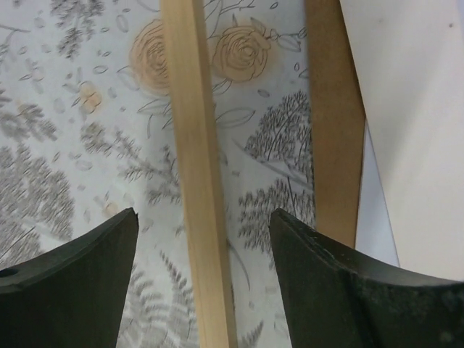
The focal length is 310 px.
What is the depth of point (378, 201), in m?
0.140
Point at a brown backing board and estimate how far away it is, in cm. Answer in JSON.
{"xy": [338, 115], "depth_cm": 14.0}
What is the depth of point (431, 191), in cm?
13.2
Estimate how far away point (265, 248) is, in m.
0.163
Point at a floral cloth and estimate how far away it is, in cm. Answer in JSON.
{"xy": [33, 139], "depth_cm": 19.9}
